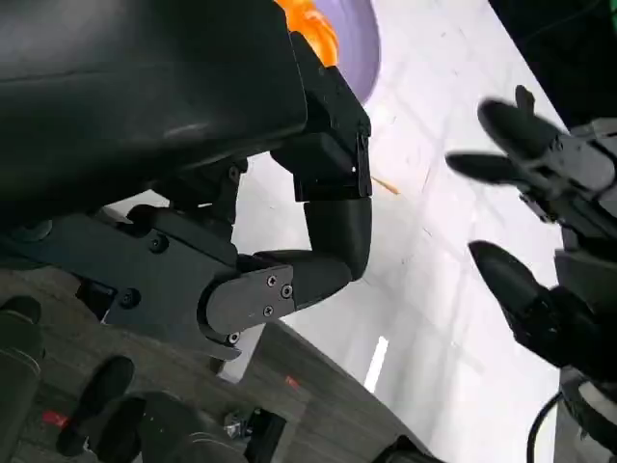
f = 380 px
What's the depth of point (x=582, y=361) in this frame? 192 millimeters
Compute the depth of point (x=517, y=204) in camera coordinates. 507 millimeters
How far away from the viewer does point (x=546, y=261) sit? 535 millimeters
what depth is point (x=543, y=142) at 168 millimeters
